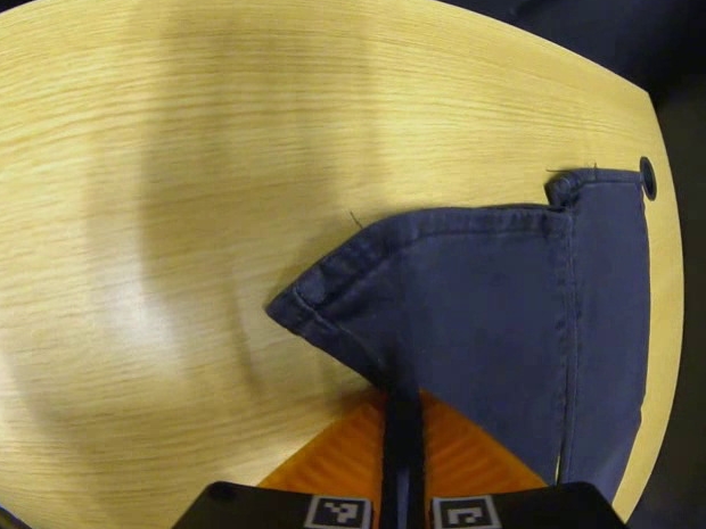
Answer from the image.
measured depth of the surface at (320, 313) ... 16 cm
camera range to the surface at (313, 24) ... 15 cm
closest between the surface at (571, 30) and the surface at (227, 436) ... the surface at (227, 436)
which farther the surface at (216, 447) vs the surface at (566, 21) ... the surface at (566, 21)
distance from the surface at (313, 24) to the surface at (227, 436) ... 23 cm
the surface at (681, 401) camera distance ... 39 cm
true distance the surface at (681, 401) to the surface at (566, 21) ... 78 cm
distance between the surface at (320, 313) and the surface at (216, 447) ... 9 cm
